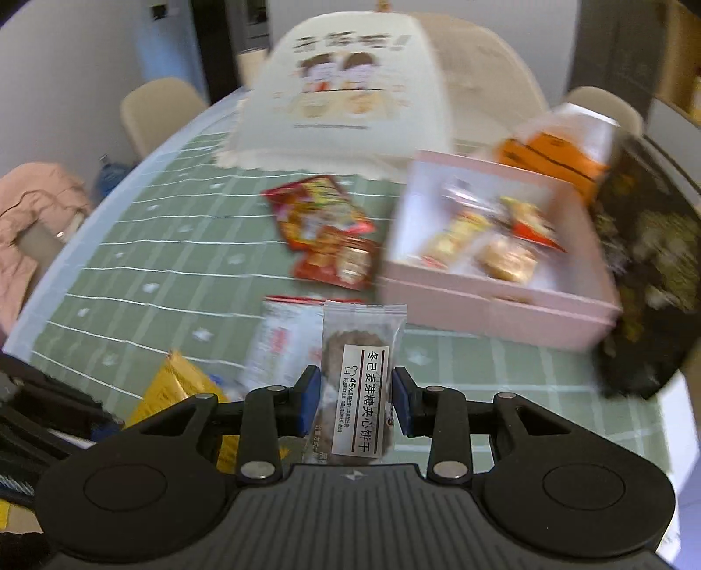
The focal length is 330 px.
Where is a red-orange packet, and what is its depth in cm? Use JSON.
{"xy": [341, 260], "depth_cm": 31.1}
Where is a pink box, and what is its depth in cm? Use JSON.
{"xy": [568, 307], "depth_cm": 21.4}
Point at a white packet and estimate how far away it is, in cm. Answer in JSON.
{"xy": [351, 430], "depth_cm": 12.7}
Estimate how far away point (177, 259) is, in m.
0.34
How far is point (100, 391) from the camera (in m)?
0.23
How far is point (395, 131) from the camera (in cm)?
40.5
